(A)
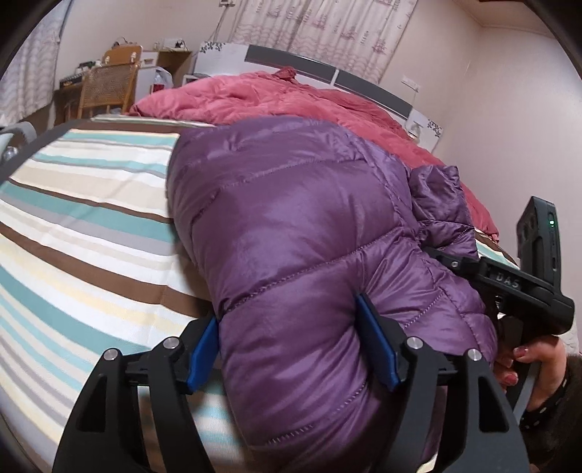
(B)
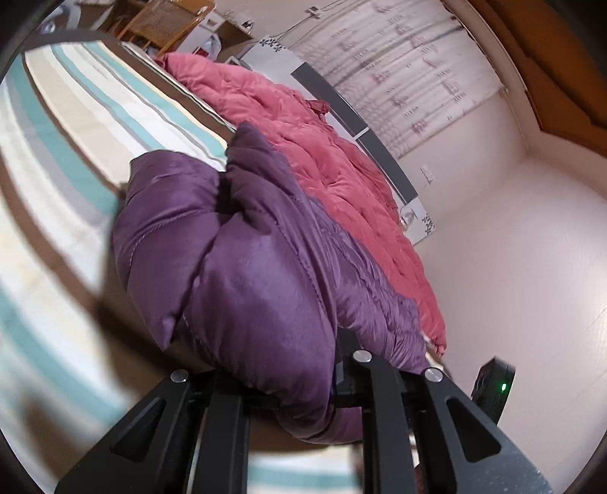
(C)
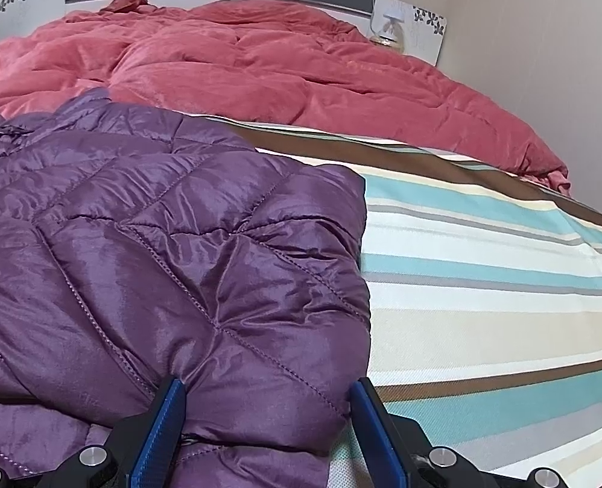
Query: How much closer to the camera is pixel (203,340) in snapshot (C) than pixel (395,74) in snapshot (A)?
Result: 63.6 in
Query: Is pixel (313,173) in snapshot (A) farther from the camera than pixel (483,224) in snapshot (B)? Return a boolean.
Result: false
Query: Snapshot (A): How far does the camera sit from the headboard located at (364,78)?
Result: ~69.9 in
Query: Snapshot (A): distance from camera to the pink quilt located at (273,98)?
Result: ~31.4 in
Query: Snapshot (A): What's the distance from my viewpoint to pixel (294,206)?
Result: ~4.5 in
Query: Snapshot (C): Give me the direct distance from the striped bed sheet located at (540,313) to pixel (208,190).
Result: ~9.0 in
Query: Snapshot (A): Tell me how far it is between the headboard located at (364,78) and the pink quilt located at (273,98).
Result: ~67.1 in
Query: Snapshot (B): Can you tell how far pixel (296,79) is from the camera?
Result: ~69.1 in
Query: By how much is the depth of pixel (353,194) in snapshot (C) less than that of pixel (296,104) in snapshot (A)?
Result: 22.8 in
